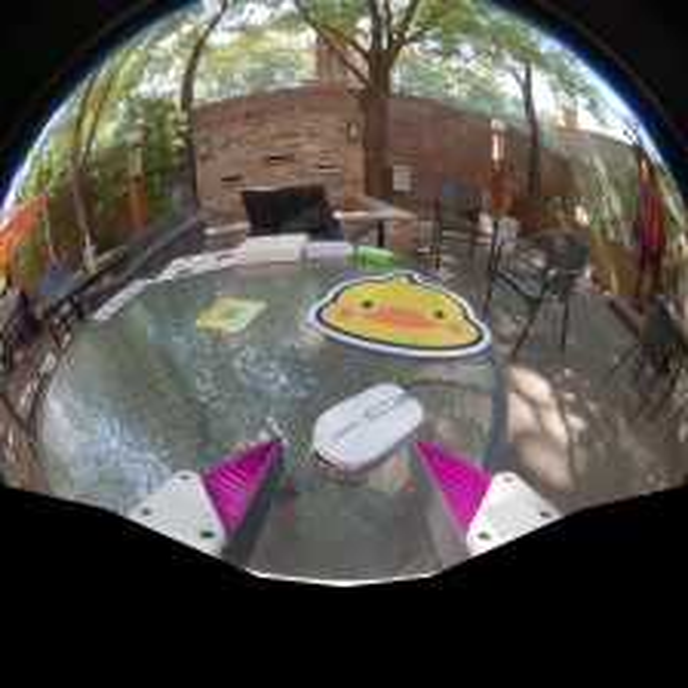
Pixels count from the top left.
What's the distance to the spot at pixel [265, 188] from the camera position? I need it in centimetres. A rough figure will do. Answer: Somewhere near 95 centimetres.
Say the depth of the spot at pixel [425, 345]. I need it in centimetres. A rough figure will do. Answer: 31 centimetres, roughly.
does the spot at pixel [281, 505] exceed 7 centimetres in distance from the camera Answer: Yep.
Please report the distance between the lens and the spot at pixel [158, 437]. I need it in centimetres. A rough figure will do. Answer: Close to 20 centimetres.
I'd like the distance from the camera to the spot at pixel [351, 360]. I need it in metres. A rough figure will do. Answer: 0.29 metres.
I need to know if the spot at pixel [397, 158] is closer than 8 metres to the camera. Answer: Yep.
